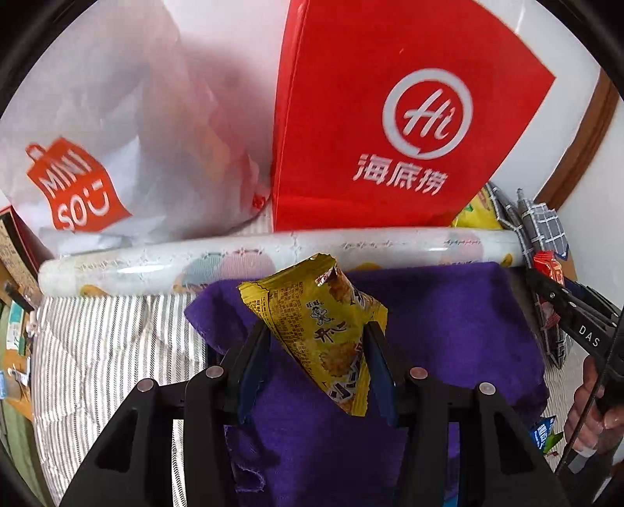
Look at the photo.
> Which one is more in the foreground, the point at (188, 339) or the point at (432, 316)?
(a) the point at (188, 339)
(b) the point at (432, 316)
a
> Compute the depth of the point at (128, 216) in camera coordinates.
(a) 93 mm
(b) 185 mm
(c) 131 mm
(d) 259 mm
c
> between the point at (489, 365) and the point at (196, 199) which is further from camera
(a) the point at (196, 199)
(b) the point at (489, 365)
b
